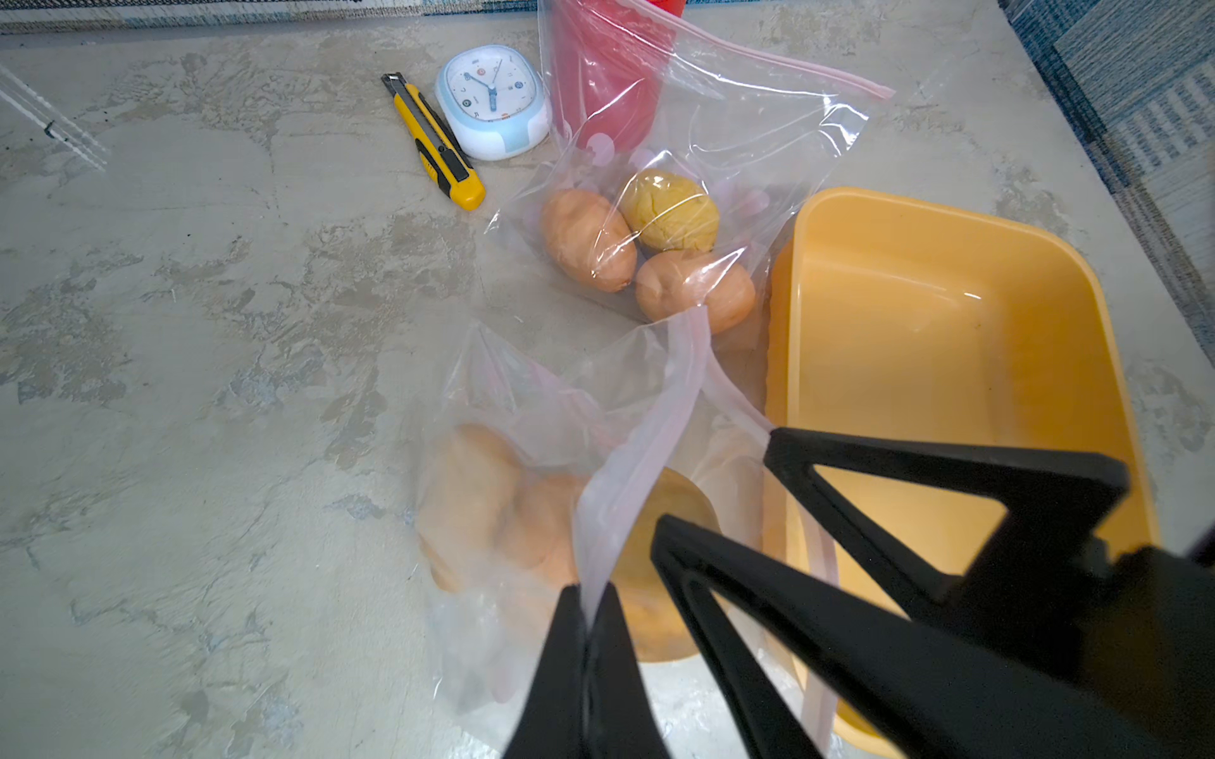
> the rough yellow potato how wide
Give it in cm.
8.1
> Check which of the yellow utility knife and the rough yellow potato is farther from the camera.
yellow utility knife
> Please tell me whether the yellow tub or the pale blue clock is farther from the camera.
pale blue clock
